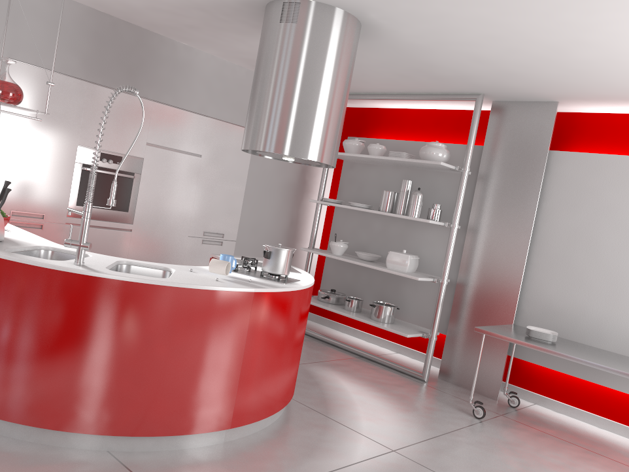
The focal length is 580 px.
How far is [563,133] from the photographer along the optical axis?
517 centimetres

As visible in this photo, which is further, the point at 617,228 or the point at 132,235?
the point at 132,235

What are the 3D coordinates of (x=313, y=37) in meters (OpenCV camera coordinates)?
(-0.01, -1.21, 3.56)

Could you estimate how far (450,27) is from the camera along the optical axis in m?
3.55

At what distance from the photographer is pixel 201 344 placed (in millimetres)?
2962

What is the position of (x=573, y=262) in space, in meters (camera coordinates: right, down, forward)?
(2.12, 0.22, 4.72)

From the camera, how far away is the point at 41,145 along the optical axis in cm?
452

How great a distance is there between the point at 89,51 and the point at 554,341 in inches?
168

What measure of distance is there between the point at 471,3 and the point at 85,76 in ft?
10.2

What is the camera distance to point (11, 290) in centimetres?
277

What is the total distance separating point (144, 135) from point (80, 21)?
103 centimetres

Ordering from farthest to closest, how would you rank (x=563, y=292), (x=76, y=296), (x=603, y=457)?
(x=563, y=292)
(x=603, y=457)
(x=76, y=296)

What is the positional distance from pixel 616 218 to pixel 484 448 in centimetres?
210

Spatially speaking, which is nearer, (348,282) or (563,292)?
(563,292)

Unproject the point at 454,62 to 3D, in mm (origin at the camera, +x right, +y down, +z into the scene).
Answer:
(1031, -1282, 4281)

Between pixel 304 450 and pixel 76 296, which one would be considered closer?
pixel 76 296

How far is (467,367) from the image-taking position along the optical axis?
5195mm

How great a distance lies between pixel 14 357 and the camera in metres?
2.77

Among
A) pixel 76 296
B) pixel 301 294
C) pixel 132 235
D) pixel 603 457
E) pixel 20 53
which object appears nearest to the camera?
pixel 76 296

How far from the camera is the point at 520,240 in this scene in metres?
4.96

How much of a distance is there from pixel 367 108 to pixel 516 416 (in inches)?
147

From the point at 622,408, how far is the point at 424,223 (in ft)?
7.63

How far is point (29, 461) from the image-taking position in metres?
2.64
